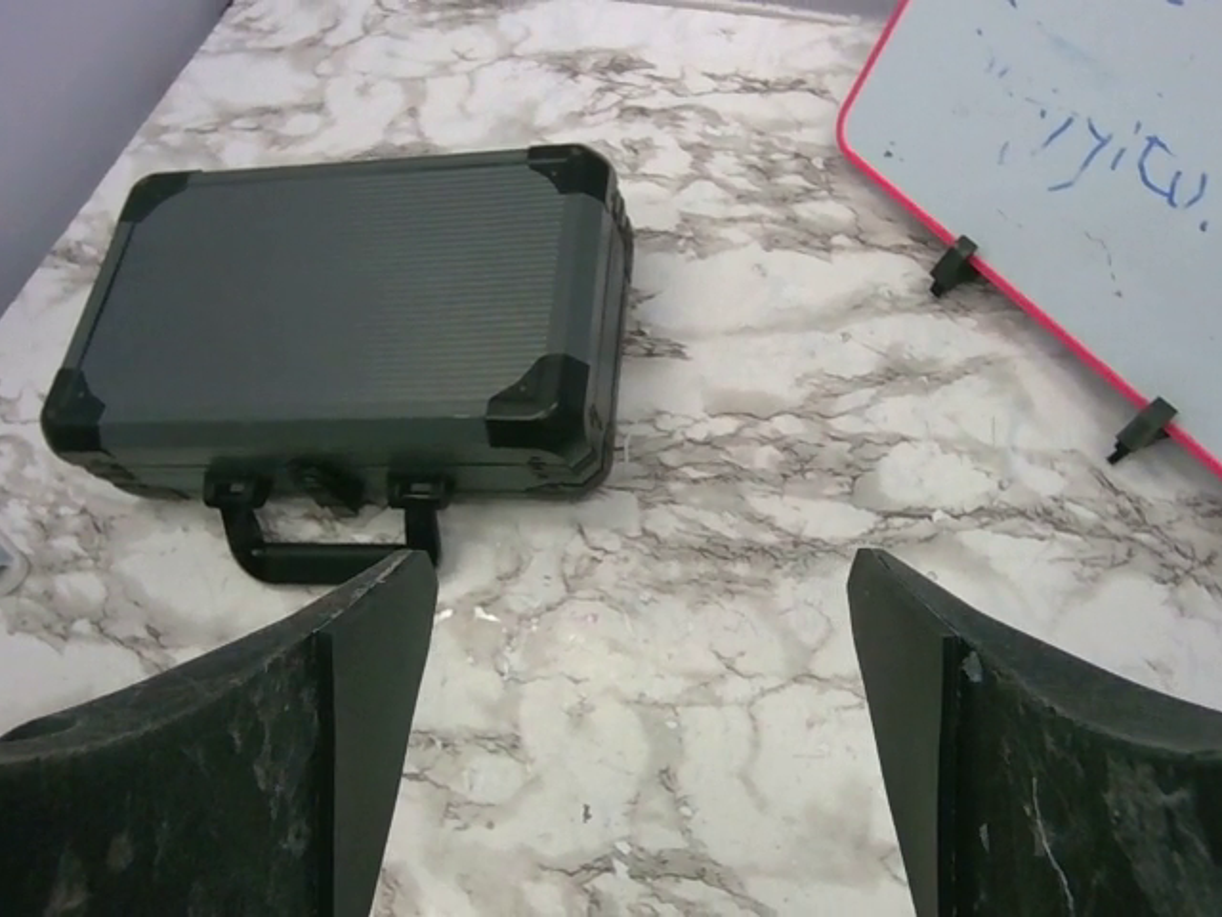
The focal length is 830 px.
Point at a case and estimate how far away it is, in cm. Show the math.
Pixel: (344, 348)
Edge pixels: (50, 392), (619, 351)
Apparent span = √((619 − 50)² + (392 − 351)²) = 570 px
True span ≈ 33.8 cm
Distance = focal length × true span ÷ apparent span = 830 × 33.8 ÷ 570 = 49.2 cm
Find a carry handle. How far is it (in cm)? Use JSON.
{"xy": [277, 562], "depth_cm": 50.6}
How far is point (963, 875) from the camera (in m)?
0.09
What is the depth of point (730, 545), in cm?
49.5
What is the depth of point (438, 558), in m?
0.50
